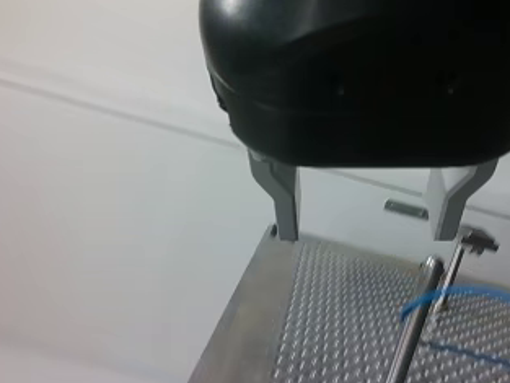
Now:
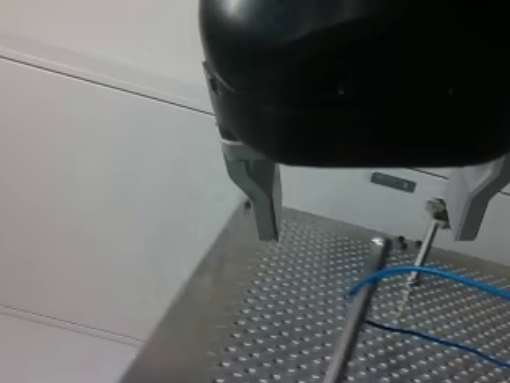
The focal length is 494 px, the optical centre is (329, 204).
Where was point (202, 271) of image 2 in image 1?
[240, 297]
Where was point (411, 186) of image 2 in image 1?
[425, 214]
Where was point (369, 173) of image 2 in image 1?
[382, 200]
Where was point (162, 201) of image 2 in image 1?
[179, 232]
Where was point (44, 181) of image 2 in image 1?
[64, 214]
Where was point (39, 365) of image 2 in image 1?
out of view
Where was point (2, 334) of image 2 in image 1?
[18, 368]
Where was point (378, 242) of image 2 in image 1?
[435, 261]
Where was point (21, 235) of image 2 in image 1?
[40, 268]
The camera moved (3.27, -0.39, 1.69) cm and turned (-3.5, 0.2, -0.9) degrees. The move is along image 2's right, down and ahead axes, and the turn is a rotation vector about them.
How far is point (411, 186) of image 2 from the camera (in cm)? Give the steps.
Match in image 1: (425, 214)
Lens distortion: small
Corrected for the turn = (425, 214) rotated by (3.5, -0.2, 0.9) degrees = (423, 185)
Parallax in x = 423 − 411 = 12 px
Pixels from centre = 423 − 329 = 94 px
Depth = (focal length × move right − pixels from centre × move ahead) / parallax = (494 × 3.27 − 94 × 1.69) / 12 = (1615.38 − 158.86) / 12 = 1456.52 / 12 = 121.4 cm
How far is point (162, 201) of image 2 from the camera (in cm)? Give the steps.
Match in image 1: (179, 232)
Lens distortion: small
Corrected for the turn = (179, 232) rotated by (3.5, -0.2, 0.9) degrees = (177, 199)
Parallax in x = 177 − 162 = 15 px
Pixels from centre = 177 − 329 = -152 px
Depth = (focal length × move right − pixels from centre × move ahead) / parallax = (494 × 3.27 − (-152) × 1.69) / 15 = (1615.38 − (-256.88)) / 15 = 1872.26 / 15 = 124.8 cm
